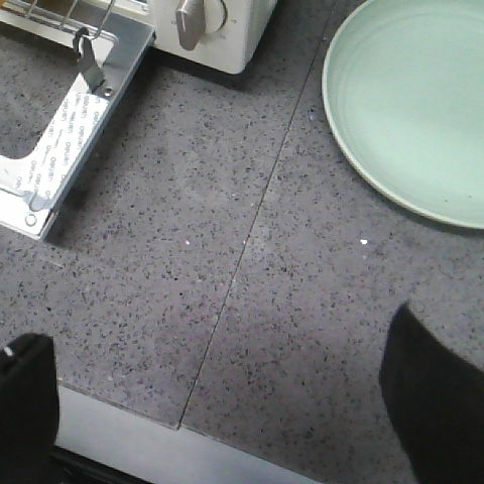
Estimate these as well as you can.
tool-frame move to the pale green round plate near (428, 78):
16 centimetres to the right, then 5 centimetres up, then 29 centimetres forward
